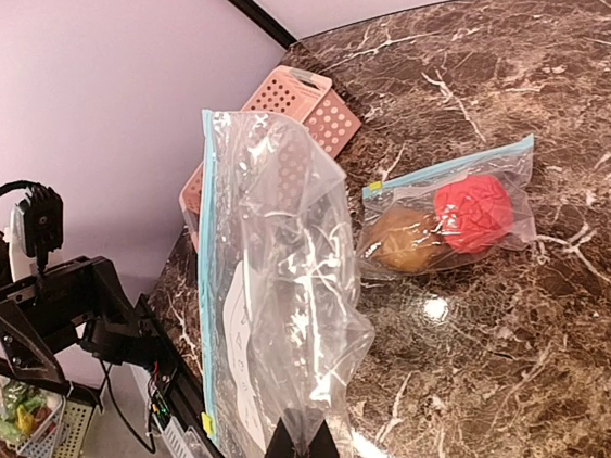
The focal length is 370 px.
Let me know the depth of the point at column 527, row 352. Give it in m.
0.244
At which pixel can you see a brown bun, and how far away, in m?
column 404, row 241, 0.303 meters
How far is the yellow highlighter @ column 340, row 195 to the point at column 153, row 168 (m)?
Not visible
what is distance of the point at column 113, row 378 to the camera
Give it in m.
0.731
